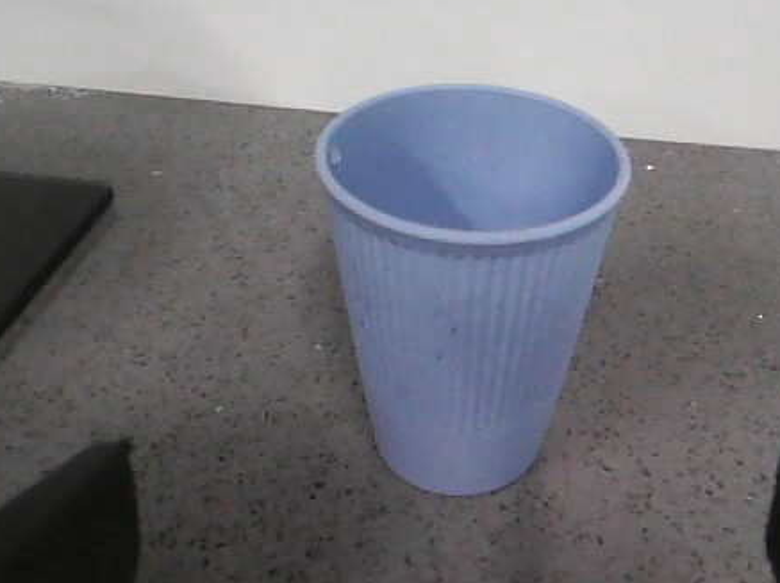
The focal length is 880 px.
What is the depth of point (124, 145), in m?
0.437
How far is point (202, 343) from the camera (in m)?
0.325
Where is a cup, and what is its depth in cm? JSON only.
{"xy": [470, 277], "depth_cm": 20.5}
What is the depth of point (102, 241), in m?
0.374
